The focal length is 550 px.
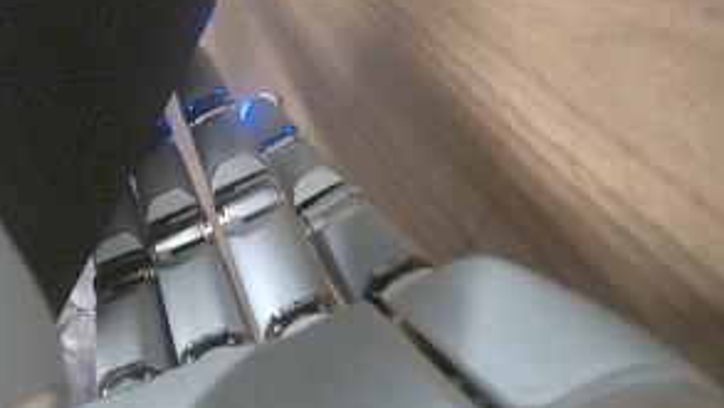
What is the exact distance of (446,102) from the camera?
0.19m

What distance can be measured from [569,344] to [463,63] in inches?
4.96

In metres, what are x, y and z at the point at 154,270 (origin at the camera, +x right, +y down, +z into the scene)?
(-0.042, 0.013, 0.106)

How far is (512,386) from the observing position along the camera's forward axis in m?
0.07

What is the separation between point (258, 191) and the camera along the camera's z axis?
0.376 ft

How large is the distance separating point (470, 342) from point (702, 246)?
2.84 inches

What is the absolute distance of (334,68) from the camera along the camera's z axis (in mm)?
255

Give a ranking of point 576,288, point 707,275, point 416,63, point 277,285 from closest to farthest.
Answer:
1. point 277,285
2. point 707,275
3. point 576,288
4. point 416,63

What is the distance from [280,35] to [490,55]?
0.17m

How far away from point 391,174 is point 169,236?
0.12m

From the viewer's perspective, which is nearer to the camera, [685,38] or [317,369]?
[317,369]

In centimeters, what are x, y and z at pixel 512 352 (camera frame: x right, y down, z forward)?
(1.6, 1.6, 7.2)

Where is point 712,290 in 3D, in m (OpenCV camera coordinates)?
(0.061, 0.015, 0.125)

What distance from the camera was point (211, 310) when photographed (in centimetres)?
9.7

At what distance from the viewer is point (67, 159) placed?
9.9 centimetres

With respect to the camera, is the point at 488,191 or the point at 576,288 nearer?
the point at 576,288

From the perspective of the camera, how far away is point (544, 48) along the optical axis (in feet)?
0.53

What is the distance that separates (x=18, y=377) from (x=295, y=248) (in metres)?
0.06

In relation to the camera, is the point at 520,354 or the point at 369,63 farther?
the point at 369,63

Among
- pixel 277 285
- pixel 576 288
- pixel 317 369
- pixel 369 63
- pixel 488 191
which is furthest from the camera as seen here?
pixel 369 63

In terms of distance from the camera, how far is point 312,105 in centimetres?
27.3

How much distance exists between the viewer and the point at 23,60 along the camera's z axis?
9.0 cm
